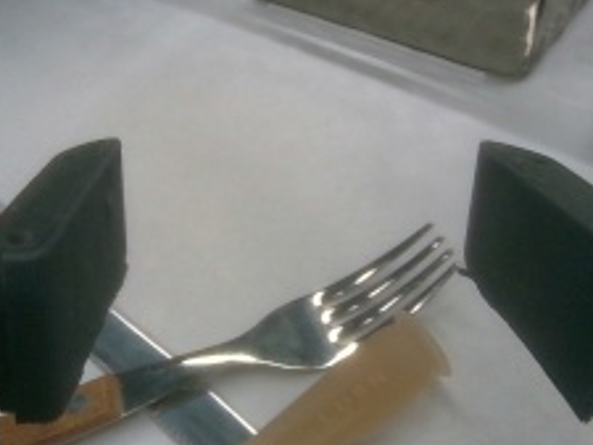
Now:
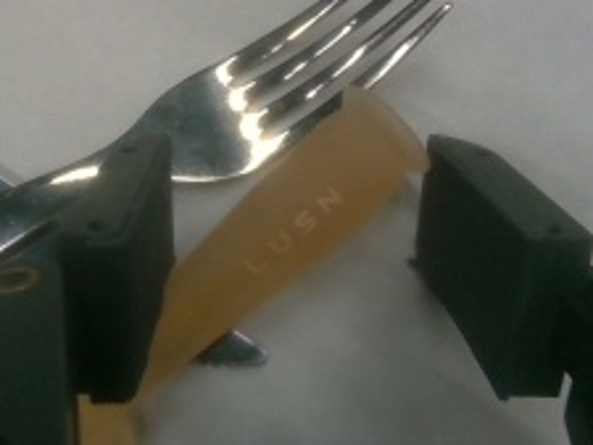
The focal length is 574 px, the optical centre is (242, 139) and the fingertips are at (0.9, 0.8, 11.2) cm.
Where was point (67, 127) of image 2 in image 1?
[210, 325]
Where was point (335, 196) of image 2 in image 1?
[382, 377]
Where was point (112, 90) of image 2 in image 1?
[243, 304]
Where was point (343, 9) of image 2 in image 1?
[389, 267]
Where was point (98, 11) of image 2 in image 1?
[240, 255]
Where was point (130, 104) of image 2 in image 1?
[253, 313]
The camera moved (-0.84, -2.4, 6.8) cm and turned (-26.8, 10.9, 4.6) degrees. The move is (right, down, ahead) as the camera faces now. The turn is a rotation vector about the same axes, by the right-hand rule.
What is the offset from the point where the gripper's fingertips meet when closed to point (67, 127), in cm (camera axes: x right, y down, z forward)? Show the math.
Same point in image 1: (210, 325)
Lens distortion: small
Without the rotation = (210, 325) rotated by (26.8, -10.9, -4.6) degrees = (104, 57)
Parallax in y = 57 - 127 = -70 px
Pixels from centre = 57 - 139 = -82 px
Depth = (focal length × move down - pixels from centre × move ahead) / parallax = (574 × (-2.4) - (-82) × 6.8) / (-70) = (-1377.6 - (-557.6)) / (-70) = -820 / (-70) = 11.7 cm
Right of the camera = (x - centre x) × depth / focal length = (67 - 242) × 11.7 / 574 = -3.6 cm
Down from the camera = (y - centre y) × depth / focal length = (127 - 139) × 11.7 / 574 = -0.2 cm
From the fingertips = (right, down, depth) - fingertips = (-3.6, -0.2, 11.7) - (0.9, 0.8, 11.2) = (-4.5, -1.0, 0.5) cm
Between the fingers? maybe
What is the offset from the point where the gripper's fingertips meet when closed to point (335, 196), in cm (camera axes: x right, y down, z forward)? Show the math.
Same point in image 1: (382, 377)
Lens distortion: small
Without the rotation = (382, 377) rotated by (26.8, -10.9, -4.6) degrees = (269, 87)
Parallax in y = 87 - 196 = -109 px
Pixels from centre = 87 - 139 = -52 px
Depth = (focal length × move down - pixels from centre × move ahead) / parallax = (574 × (-2.4) - (-52) × 6.8) / (-109) = (-1377.6 - (-353.6)) / (-109) = -1024 / (-109) = 9.4 cm
Right of the camera = (x - centre x) × depth / focal length = (335 - 242) × 9.4 / 574 = 1.5 cm
Down from the camera = (y - centre y) × depth / focal length = (196 - 139) × 9.4 / 574 = 0.9 cm
From the fingertips = (right, down, depth) - fingertips = (1.5, 0.9, 9.4) - (0.9, 0.8, 11.2) = (0.6, 0.1, -1.8) cm
Between the fingers? yes
